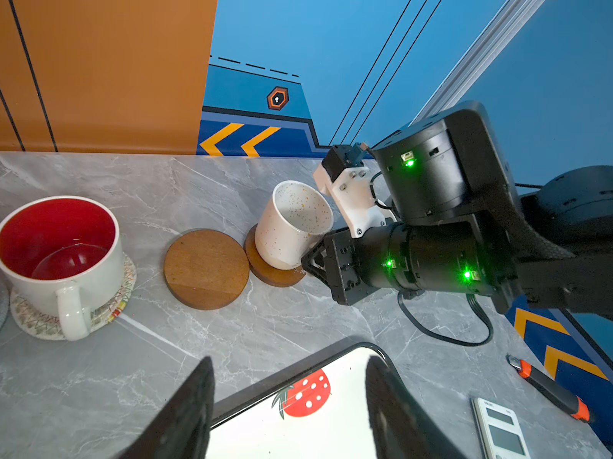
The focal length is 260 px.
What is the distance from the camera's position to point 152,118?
1.290 ft

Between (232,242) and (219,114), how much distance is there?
226 mm

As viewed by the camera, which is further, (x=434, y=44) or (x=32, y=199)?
(x=434, y=44)

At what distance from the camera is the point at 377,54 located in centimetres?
50.5

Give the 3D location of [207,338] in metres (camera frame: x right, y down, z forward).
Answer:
(-0.118, 0.121, 0.300)

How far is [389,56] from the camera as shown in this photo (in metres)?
0.522

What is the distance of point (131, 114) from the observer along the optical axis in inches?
14.75

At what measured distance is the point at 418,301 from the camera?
0.495m

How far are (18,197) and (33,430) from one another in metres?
0.243

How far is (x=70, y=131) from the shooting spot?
35.3 centimetres

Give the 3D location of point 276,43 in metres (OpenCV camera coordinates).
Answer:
(-0.049, -0.274, 0.397)

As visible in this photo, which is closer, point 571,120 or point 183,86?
point 183,86

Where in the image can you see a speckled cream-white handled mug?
(293, 222)

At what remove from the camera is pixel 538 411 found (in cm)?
47.3

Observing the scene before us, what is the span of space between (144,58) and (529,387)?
31.72 inches

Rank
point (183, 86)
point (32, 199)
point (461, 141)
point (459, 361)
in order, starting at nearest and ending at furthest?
point (461, 141), point (32, 199), point (183, 86), point (459, 361)

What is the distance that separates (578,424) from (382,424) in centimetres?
67.9

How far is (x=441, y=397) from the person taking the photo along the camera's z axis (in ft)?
1.314
